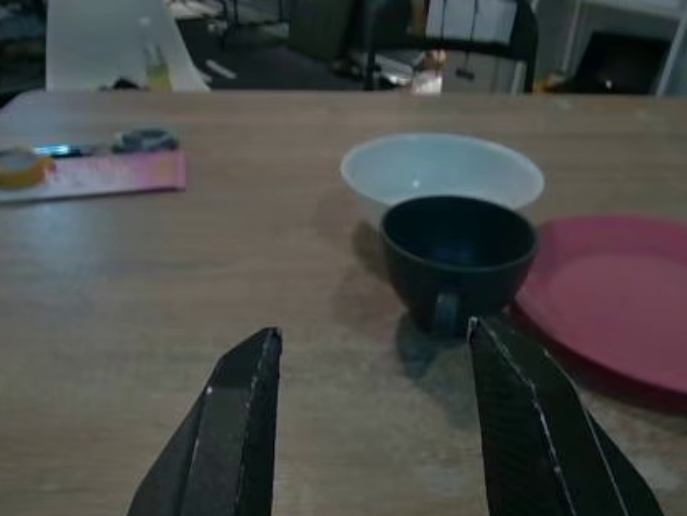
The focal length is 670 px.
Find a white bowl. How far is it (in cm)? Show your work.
Pixel: (395, 168)
Edges: (351, 185), (531, 161)
Apparent span = sqrt((531 - 351)^2 + (185 - 161)^2) = 182 px
Actual span: about 13.8 cm
Depth = focal length * actual span / apparent span = 670 * 13.8 / 182 = 50.8 cm
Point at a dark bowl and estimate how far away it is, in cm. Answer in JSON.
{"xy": [472, 242], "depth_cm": 40.8}
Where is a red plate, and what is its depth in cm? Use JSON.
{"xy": [681, 308], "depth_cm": 41.3}
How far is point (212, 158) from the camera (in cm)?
62.2
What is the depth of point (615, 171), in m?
0.607
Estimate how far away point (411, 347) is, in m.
0.380
